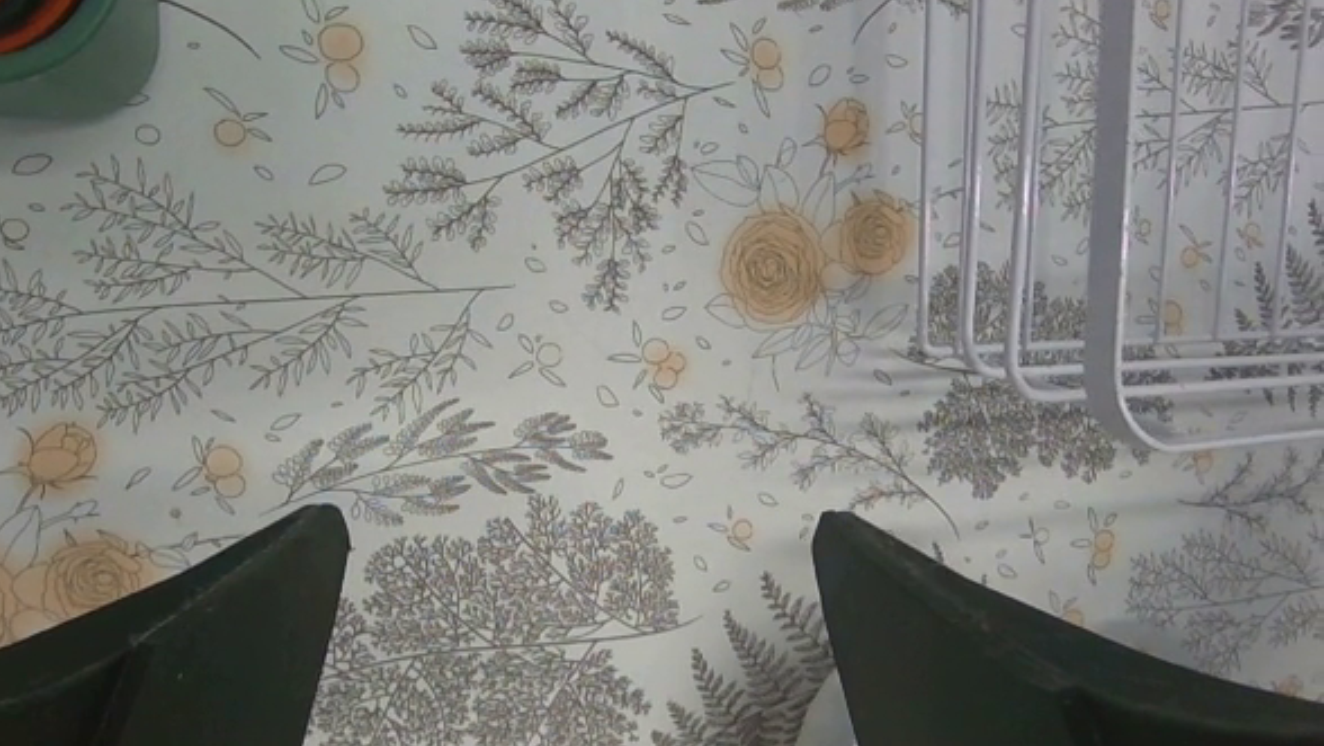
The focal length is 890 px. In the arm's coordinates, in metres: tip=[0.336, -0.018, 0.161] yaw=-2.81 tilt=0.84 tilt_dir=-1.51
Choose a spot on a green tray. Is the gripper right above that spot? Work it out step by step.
Green tray: pixel (91, 64)
Going straight down, the gripper lands at: (456, 443)
Error right in the image ≈ -0.088 m
Error up in the image ≈ 0.091 m
Image right, in the arm's axes = (cos(yaw), sin(yaw)) = (cos(-2.81), sin(-2.81)) = (-0.946, -0.326)
Image up, in the arm's axes = (-sin(yaw), cos(yaw)) = (0.326, -0.946)
Move = error right × image right + error up × image up = -0.088 × (-0.946, -0.326) + 0.091 × (0.326, -0.946) = (0.113, -0.057) m
New position = tip + move = (0.336, -0.018) + (0.113, -0.057) = (0.449, -0.075) m
Length of the move = √(0.113² + (-0.057)²) = 0.127 m
Lined up (within 0.02 m)? 0.127 ≥ 0.02, so no
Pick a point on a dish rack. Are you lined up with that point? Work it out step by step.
Dish rack: pixel (1122, 176)
Going straight down, the gripper lands at: (456, 443)
Error right in the image ≈ 0.134 m
Error up in the image ≈ 0.071 m
Image right, in the arm's axes = (cos(yaw), sin(yaw)) = (cos(-2.81), sin(-2.81)) = (-0.946, -0.326)
Image up, in the arm's axes = (-sin(yaw), cos(yaw)) = (0.326, -0.946)
Move = error right × image right + error up × image up = 0.134 × (-0.946, -0.326) + 0.071 × (0.326, -0.946) = (-0.104, -0.111) m
New position = tip + move = (0.336, -0.018) + (-0.104, -0.111) = (0.232, -0.129) m
Length of the move = √((-0.104)² + (-0.111)²) = 0.152 m
Lined up (within 0.02 m)? 0.152 ≥ 0.02, so no
